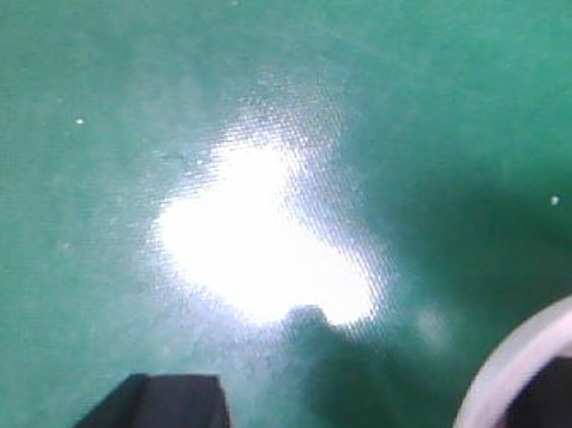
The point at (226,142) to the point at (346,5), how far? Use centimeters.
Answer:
4.4 cm.
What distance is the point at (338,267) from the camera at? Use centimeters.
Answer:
20.2 cm.
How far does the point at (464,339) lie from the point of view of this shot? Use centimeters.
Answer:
19.7 cm.
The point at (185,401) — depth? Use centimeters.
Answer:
10.5 cm.
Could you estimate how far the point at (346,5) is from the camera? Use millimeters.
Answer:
204 mm.
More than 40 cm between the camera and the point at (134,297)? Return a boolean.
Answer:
False
